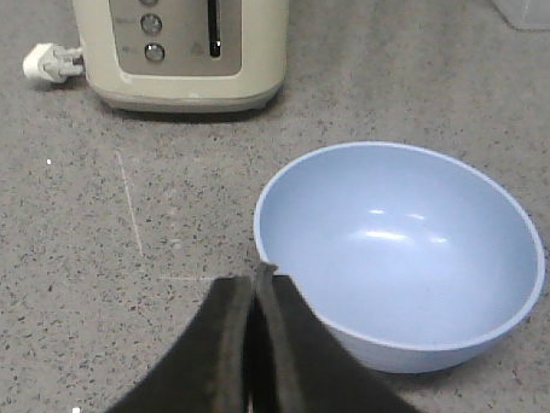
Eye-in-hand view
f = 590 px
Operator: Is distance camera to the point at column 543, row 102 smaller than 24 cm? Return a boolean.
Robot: false
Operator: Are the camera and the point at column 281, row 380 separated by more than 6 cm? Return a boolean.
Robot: true
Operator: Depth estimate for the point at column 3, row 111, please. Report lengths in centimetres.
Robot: 43.7 cm
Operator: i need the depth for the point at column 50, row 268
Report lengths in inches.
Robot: 13.0 in
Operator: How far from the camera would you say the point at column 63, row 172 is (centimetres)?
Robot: 39.0 cm
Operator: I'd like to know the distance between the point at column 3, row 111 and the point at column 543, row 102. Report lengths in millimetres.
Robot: 413 mm
